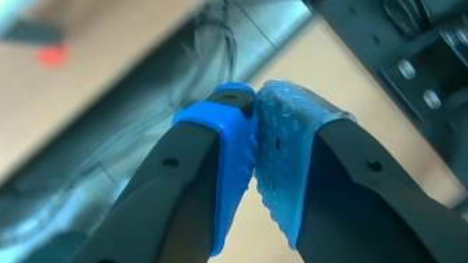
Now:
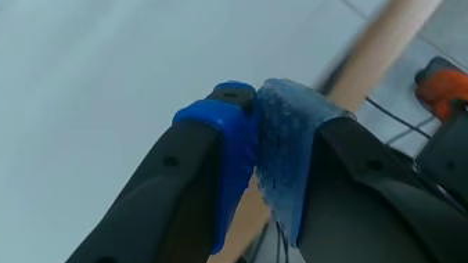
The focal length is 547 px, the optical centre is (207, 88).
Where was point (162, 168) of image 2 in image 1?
on the gripper
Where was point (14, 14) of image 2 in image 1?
out of view
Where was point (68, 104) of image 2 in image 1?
out of view
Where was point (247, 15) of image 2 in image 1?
out of view
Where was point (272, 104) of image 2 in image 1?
on the gripper
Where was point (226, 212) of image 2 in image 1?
on the gripper
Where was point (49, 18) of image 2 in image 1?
out of view
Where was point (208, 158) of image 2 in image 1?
on the gripper
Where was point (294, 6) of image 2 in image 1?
out of view
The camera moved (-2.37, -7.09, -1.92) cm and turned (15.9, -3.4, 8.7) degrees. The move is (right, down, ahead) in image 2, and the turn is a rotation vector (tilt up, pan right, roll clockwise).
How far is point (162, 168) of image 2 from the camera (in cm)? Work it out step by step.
Same point in image 1: it moves with the camera, so can't triangulate
Estimated depth ≈ 9.2 cm
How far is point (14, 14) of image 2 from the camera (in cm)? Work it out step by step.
Same point in image 1: out of view, so can't triangulate
Estimated depth ≈ 29.1 cm
